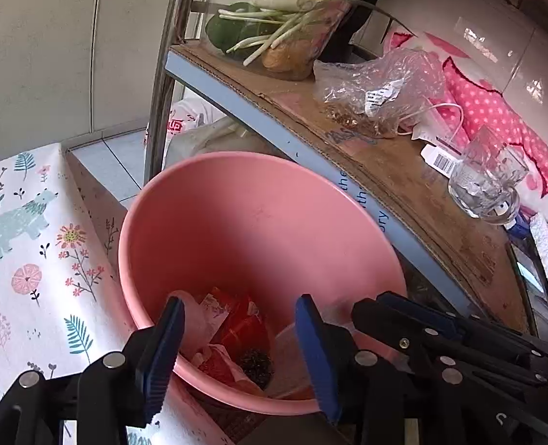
Checking: how far is the plastic bag near (385, 93) from my camera right now? Reply in plain English.
Answer:
The camera is 28.1 centimetres from the plastic bag near (385, 93).
Checking: how far is point (418, 189) from my camera right now? Reply in plain English.
Answer:
The camera is 29.5 centimetres from point (418, 189).
Checking: how far is the vegetable container near (278, 20) from my camera right now? Reply in plain English.
Answer:
The camera is 33.1 centimetres from the vegetable container near (278, 20).
Checking: how far is the cardboard-covered shelf near (414, 171) from my camera right now? Reply in plain English.
Answer:
The camera is 32.3 centimetres from the cardboard-covered shelf near (414, 171).
Checking: how far is the floral tablecloth near (16, 248) from my camera right now? Reply in plain English.
Answer:
The camera is 14.3 centimetres from the floral tablecloth near (16, 248).
Checking: how far is the pink plastic bucket near (259, 219) from my camera right now? Reply in plain English.
Answer:
The camera is 33.0 centimetres from the pink plastic bucket near (259, 219).
